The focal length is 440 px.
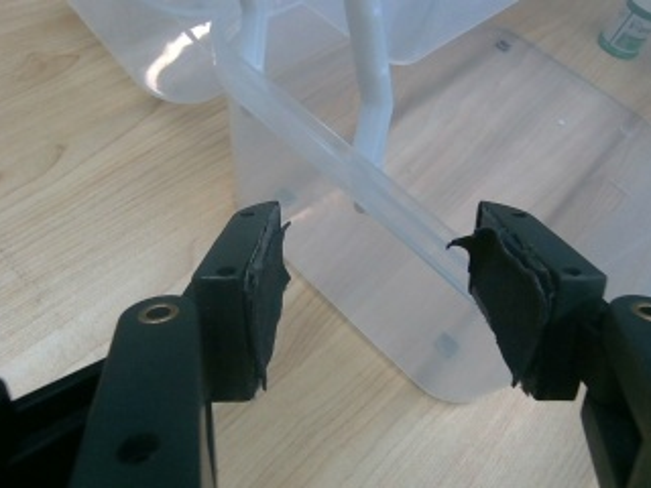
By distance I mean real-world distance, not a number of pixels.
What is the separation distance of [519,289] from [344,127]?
0.731 feet

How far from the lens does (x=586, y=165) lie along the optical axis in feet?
1.004

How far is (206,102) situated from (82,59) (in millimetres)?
85

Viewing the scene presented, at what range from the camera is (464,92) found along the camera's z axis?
1.071 ft

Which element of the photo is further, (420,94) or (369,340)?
(420,94)

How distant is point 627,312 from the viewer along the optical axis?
0.227 ft

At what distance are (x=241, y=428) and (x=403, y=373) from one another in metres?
0.078

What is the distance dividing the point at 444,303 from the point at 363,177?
0.190 ft

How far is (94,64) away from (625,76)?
423mm

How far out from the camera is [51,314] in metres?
0.205

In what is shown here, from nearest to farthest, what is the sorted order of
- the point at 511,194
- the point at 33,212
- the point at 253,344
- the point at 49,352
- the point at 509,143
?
the point at 253,344 → the point at 49,352 → the point at 33,212 → the point at 511,194 → the point at 509,143

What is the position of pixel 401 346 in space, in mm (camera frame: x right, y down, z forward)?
(35, 46, 198)

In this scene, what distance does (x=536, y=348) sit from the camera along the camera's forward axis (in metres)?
0.080

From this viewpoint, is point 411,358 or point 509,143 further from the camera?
point 509,143

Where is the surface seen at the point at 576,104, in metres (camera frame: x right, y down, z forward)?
(0.200, -0.111, 0.340)

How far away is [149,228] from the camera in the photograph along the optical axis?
23.4 cm

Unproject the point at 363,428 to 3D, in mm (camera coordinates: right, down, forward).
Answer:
(17, 82, 196)

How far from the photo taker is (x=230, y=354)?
3.21 inches

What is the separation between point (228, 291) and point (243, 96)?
0.341ft

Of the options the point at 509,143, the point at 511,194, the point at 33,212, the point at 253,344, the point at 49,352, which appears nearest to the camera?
the point at 253,344

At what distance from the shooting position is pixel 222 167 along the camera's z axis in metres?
0.260

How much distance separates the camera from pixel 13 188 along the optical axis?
23.5 cm

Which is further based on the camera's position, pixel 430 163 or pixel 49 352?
pixel 430 163
